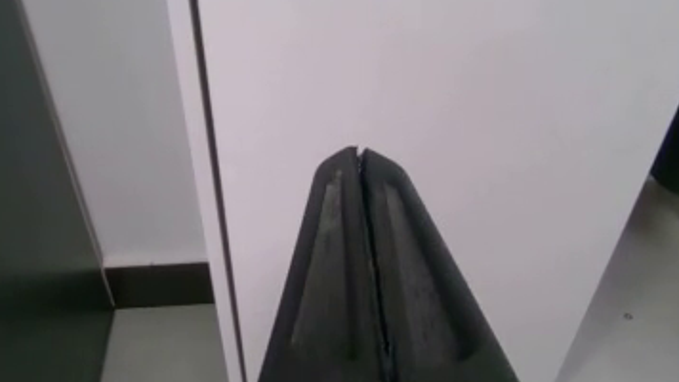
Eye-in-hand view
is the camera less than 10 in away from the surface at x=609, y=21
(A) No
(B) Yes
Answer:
(A)
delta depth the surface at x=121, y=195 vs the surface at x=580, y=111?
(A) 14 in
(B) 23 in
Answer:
(A)
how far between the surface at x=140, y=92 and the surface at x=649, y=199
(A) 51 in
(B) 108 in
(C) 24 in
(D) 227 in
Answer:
(C)
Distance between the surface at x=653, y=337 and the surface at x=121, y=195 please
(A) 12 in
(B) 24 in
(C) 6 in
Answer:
(B)
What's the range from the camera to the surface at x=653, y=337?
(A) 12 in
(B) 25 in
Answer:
(B)
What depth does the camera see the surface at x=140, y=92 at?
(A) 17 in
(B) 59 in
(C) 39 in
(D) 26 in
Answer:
(D)
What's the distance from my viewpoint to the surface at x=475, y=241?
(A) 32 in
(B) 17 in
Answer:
(B)
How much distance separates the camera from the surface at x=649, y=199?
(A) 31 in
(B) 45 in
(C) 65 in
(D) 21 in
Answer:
(A)
